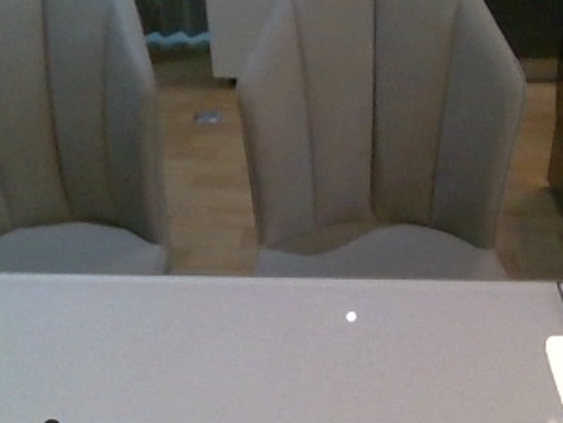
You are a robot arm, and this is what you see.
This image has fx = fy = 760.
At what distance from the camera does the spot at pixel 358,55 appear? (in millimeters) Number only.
1178
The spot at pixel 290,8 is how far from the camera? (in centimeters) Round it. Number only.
115
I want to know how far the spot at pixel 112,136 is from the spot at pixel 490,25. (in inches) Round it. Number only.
25
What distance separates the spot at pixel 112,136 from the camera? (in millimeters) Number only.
1274
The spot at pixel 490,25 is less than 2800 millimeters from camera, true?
yes
